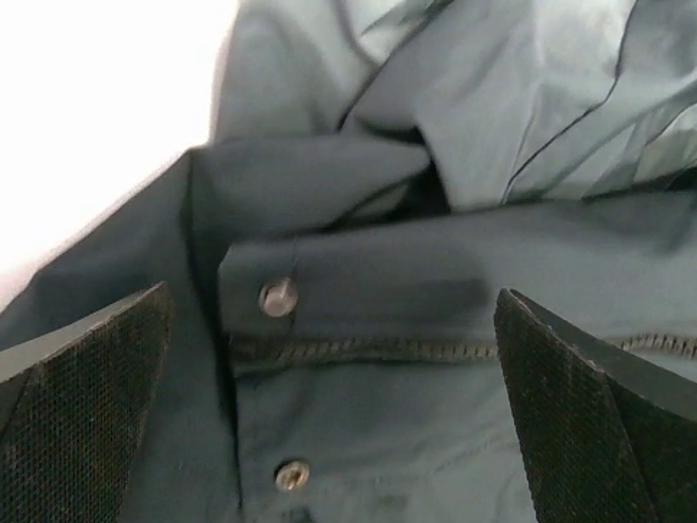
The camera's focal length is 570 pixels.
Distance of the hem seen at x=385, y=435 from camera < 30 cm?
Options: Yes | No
Yes
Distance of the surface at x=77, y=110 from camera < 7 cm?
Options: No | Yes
No
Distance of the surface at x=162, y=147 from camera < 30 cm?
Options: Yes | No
Yes
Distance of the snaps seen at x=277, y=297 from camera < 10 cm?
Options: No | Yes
No
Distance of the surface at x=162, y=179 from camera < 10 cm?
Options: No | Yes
No
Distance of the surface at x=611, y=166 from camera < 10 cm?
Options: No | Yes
No
